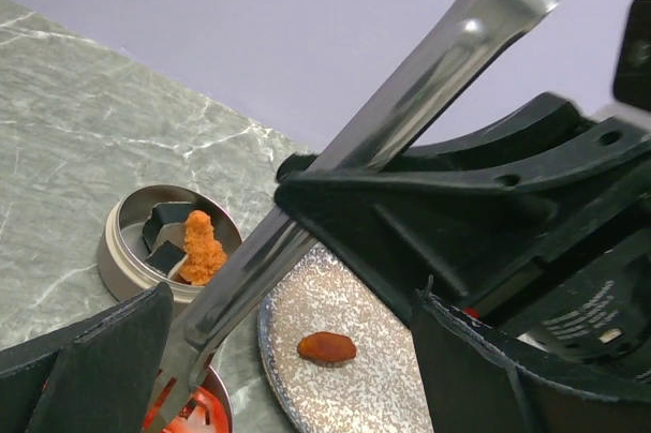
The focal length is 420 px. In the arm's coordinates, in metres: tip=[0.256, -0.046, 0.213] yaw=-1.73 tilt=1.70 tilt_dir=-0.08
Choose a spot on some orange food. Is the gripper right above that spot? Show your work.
Orange food: pixel (206, 259)
Where the gripper would land: (165, 426)
Error right in the picture ≈ 0.007 m
Error up in the picture ≈ 0.161 m
Picture right, in the arm's axes = (cos(yaw), sin(yaw)) = (cos(-1.73), sin(-1.73)) = (-0.159, -0.987)
Picture up, in the arm's axes = (-sin(yaw), cos(yaw)) = (0.987, -0.159)
Move = error right * picture right + error up * picture up = 0.007 * (-0.159, -0.987) + 0.161 * (0.987, -0.159) = (0.158, -0.033) m
Target = tip + move = (0.256, -0.046) + (0.158, -0.033) = (0.414, -0.079) m
Length of the move = sqrt(0.158^2 + (-0.033)^2) = 0.161 m
Lined up (within 0.02 m)? 0.161 >= 0.02, so no
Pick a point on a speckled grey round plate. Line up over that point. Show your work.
Speckled grey round plate: pixel (358, 413)
Where the gripper would land: (165, 426)
Error right in the picture ≈ 0.192 m
Error up in the picture ≈ 0.092 m
Picture right, in the arm's axes = (cos(yaw), sin(yaw)) = (cos(-1.73), sin(-1.73)) = (-0.159, -0.987)
Picture up, in the arm's axes = (-sin(yaw), cos(yaw)) = (0.987, -0.159)
Move = error right * picture right + error up * picture up = 0.192 * (-0.159, -0.987) + 0.092 * (0.987, -0.159) = (0.060, -0.204) m
Target = tip + move = (0.256, -0.046) + (0.060, -0.204) = (0.316, -0.250) m
Length of the move = sqrt(0.060^2 + (-0.204)^2) = 0.213 m
Lined up to begin with (within 0.02 m)? 0.213 >= 0.02, so no
